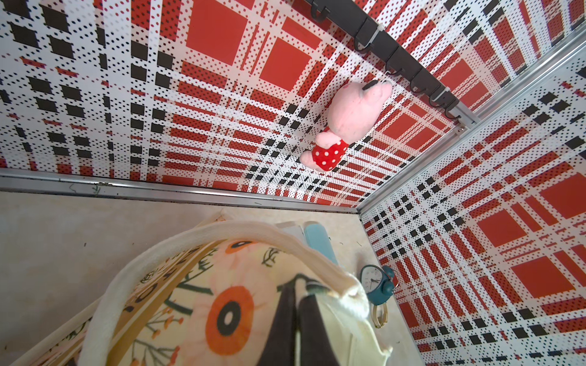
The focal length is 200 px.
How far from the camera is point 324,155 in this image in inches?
16.37

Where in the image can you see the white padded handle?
[221, 231]

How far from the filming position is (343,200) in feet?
2.647

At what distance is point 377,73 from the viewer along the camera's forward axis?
411 millimetres

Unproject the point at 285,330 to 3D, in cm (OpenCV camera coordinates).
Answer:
(-0.3, 4.6, 6.7)

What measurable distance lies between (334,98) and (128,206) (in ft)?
1.487

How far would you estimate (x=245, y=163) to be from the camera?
0.543 metres

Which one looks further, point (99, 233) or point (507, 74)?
point (507, 74)

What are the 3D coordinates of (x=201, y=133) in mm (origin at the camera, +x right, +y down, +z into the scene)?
(-197, -93, 431)

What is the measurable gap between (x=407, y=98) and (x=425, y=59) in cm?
8.8

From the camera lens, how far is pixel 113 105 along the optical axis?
34.1 cm

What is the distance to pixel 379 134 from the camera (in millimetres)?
568

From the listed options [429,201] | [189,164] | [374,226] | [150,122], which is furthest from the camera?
[374,226]

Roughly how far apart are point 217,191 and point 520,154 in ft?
2.605

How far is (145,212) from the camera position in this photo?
425 mm

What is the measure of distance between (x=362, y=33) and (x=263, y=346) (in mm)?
361

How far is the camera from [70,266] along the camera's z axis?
32.4cm

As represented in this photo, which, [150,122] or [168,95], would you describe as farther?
[150,122]
